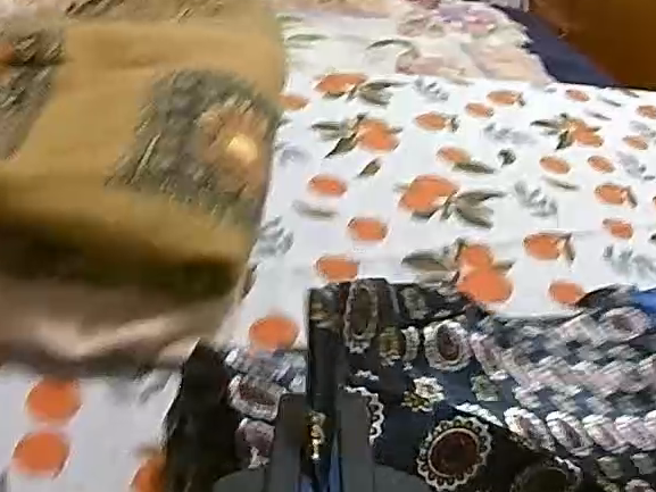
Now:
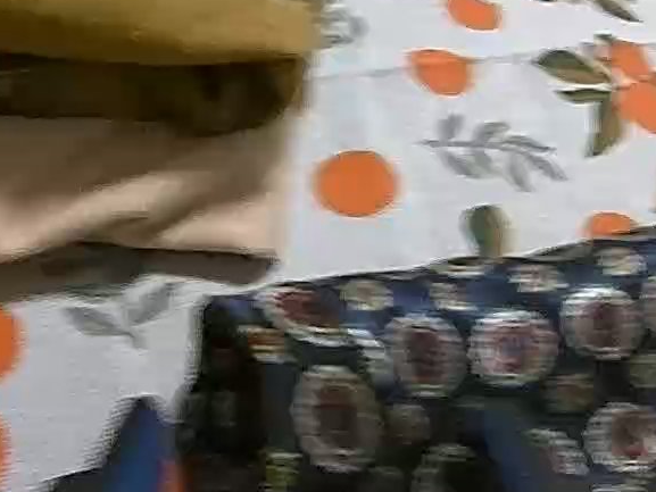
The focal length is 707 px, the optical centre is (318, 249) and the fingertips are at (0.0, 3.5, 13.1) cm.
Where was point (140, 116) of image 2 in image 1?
[152, 287]
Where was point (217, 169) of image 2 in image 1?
[194, 317]
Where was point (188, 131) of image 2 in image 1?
[179, 297]
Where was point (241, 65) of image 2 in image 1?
[209, 263]
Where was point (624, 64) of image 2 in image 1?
[472, 258]
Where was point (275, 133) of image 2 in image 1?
[227, 301]
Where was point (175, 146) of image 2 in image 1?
[171, 304]
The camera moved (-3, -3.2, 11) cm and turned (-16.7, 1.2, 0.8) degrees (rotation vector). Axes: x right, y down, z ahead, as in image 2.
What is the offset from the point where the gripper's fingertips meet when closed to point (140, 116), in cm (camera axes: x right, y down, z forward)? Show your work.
Same point in image 1: (152, 287)
Lens distortion: too large to triangulate
Depth by eye ≈ 13.7 cm
Right of the camera ≈ -3.6 cm
Down from the camera ≈ -2.7 cm
From the fingertips = (right, down, depth) - fingertips = (-3.6, -2.7, 13.7) - (0.0, 3.5, 13.1) = (-3.6, -6.2, 0.6) cm
Would the fingertips close on that exact spot? no
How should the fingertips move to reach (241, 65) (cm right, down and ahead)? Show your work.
Same point in image 1: (209, 263)
Lens distortion: small
With the camera's turn undone = (209, 263) rotated by (16.7, -1.2, -0.8) degrees = (188, 53)
Shift in x = 188 - 241 = -53 px
Pixels from centre = 188 - 318 = -130 px
Depth = (focal length * move right - pixels from centre * move ahead) / shift = (707 * (-3) - (-130) * 11) / (-53) = (-2121 - (-1430)) / (-53) = -691 / (-53) = 13.0 cm
Right of the camera = (x - centre x) * depth / focal length = (241 - 318) * 13.0 / 707 = -1.4 cm
Down from the camera = (y - centre y) * depth / focal length = (65 - 249) * 13.0 / 707 = -3.4 cm
From the fingertips = (right, down, depth) - fingertips = (-1.4, -3.4, 13.0) - (0.0, 3.5, 13.1) = (-1.4, -6.9, -0.1) cm
Would the fingertips close on that exact spot? no
